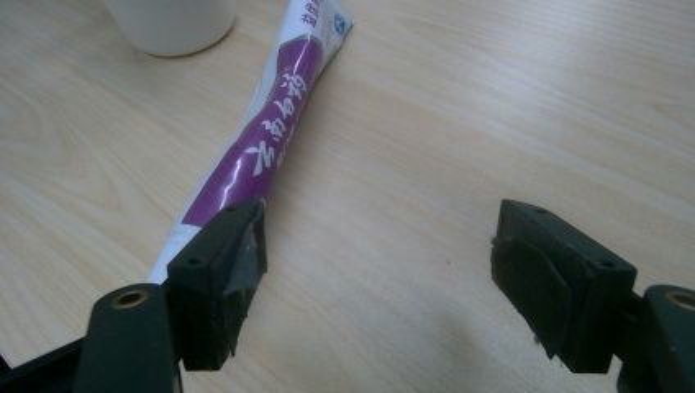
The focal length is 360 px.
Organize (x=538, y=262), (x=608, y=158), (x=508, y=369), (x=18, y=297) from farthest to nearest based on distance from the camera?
1. (x=608, y=158)
2. (x=18, y=297)
3. (x=508, y=369)
4. (x=538, y=262)

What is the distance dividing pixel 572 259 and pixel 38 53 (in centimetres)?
31.2

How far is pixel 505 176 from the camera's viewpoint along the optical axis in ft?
0.53

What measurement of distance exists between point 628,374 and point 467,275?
73mm

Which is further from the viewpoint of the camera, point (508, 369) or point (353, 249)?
point (353, 249)

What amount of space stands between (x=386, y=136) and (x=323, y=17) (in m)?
0.07

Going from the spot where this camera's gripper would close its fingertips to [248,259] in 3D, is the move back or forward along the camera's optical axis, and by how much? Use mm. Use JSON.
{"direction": "back", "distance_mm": 29}

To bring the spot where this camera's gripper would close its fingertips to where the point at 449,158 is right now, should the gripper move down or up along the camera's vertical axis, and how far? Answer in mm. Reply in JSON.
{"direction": "up", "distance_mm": 25}

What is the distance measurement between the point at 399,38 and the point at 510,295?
179 mm

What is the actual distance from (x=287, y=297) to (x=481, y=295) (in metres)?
0.07

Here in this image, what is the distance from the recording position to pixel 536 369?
118 millimetres

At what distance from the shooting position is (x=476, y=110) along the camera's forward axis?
0.18 meters

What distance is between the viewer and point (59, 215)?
161mm

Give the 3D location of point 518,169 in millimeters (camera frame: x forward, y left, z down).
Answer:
(162, -79, -12)

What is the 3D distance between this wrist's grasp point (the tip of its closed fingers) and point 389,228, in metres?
0.04

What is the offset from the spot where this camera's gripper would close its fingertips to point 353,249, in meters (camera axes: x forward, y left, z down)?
(0.033, 0.006, 0.015)

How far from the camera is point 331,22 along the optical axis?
7.86 inches

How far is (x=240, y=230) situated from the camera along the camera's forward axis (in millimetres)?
79

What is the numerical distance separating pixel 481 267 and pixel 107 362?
12.4 cm

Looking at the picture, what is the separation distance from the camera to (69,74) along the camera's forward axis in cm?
21.7

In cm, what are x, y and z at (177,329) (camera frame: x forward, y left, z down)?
(6.7, 3.2, 2.5)

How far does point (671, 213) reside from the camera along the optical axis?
0.480 ft

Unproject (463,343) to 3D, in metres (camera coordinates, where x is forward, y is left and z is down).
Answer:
(0.124, -0.041, 0.051)

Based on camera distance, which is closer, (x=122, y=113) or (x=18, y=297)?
(x=18, y=297)

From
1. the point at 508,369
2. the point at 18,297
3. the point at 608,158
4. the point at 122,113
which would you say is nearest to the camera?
the point at 508,369

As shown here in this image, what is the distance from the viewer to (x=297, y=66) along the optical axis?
160 millimetres

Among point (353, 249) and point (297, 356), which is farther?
point (353, 249)
